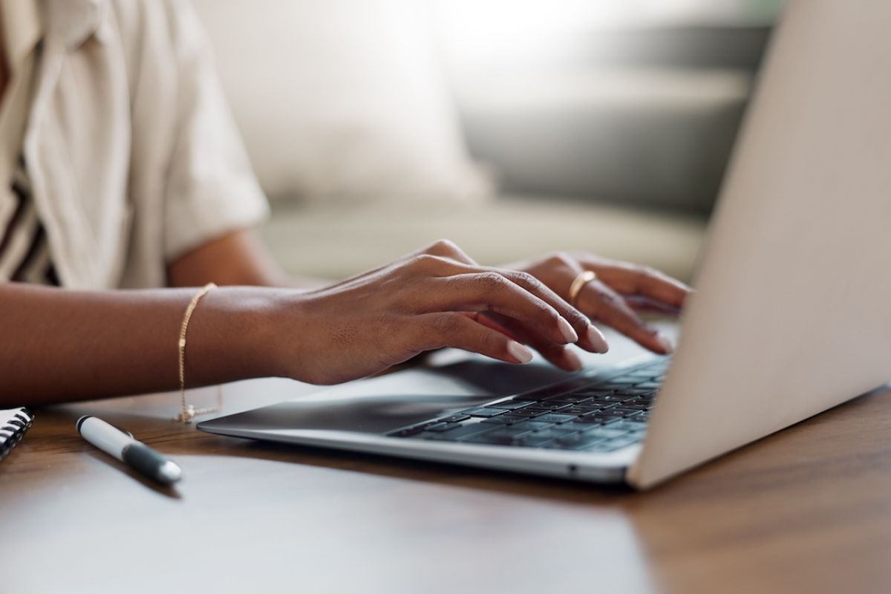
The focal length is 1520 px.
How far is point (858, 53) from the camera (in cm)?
68.9
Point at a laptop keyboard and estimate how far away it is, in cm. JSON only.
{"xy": [557, 415], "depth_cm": 79.3}
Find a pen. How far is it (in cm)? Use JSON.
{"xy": [128, 450], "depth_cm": 77.8}
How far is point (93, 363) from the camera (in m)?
0.94
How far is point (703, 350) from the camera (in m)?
0.67
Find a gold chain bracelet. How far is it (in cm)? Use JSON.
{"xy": [183, 329], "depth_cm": 93.9}
